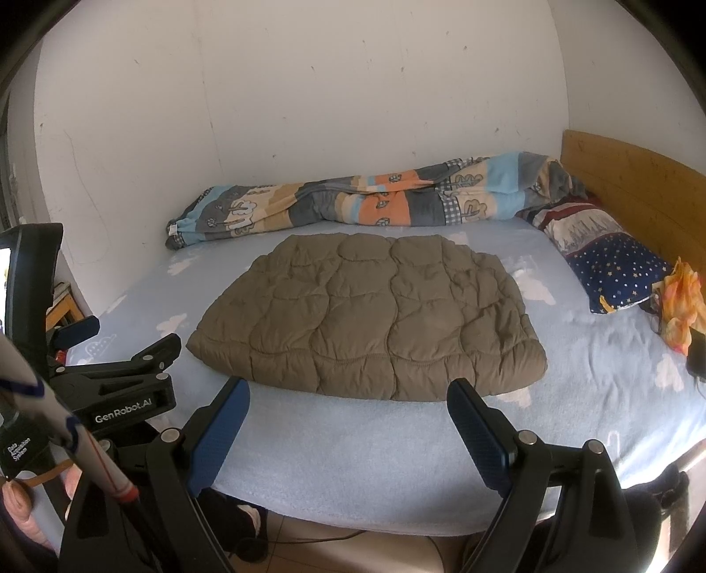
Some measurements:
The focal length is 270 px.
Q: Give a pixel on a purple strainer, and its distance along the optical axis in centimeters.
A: I don't see a purple strainer.
Q: Find a rolled patterned blanket and give the pixel.
A: (362, 199)
